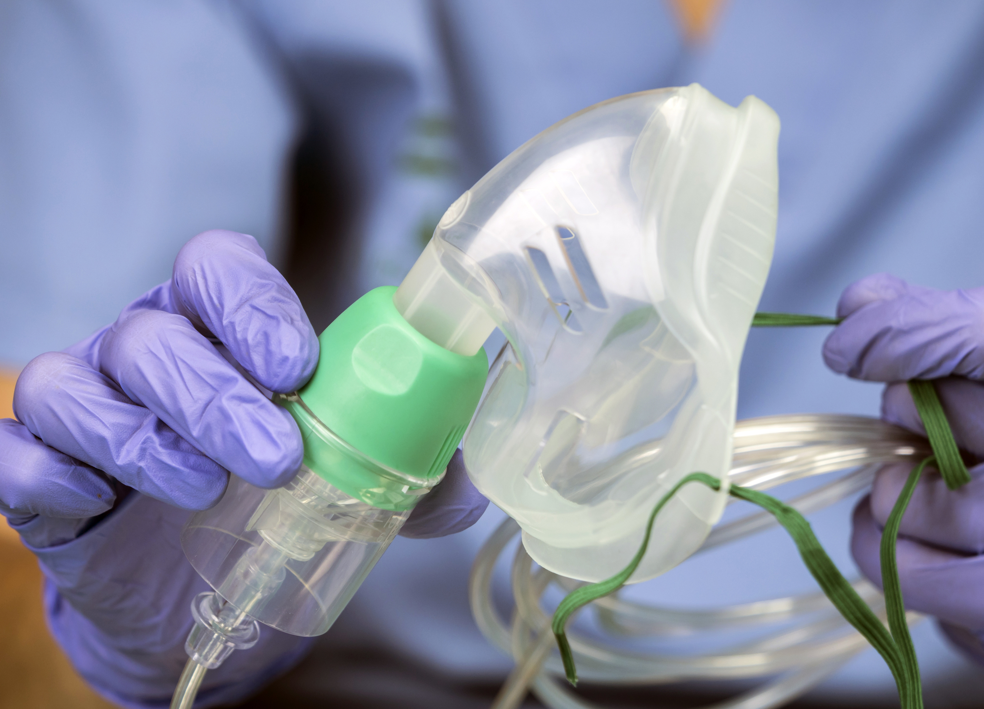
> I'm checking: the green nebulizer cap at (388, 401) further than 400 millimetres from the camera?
nope
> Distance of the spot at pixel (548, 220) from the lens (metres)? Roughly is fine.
0.24 metres
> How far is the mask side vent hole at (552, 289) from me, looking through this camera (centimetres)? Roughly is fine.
25 centimetres
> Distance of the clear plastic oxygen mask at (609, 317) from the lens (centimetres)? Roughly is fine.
24 centimetres
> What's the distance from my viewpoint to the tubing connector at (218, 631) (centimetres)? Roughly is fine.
27 centimetres
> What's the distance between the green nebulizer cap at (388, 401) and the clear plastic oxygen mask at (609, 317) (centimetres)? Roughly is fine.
6 centimetres
